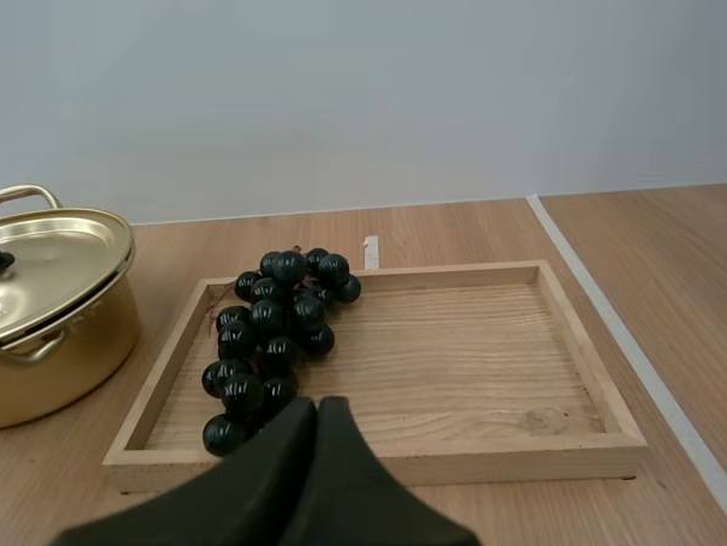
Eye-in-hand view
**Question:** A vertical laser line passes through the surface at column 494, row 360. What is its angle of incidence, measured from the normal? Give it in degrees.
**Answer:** 1°

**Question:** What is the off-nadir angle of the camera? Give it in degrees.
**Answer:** 56°

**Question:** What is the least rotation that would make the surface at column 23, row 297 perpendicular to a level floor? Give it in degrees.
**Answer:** 83°

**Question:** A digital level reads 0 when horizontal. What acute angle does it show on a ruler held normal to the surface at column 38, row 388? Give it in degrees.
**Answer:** 13°

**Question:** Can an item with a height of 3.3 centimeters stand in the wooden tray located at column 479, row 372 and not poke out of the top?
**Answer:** no

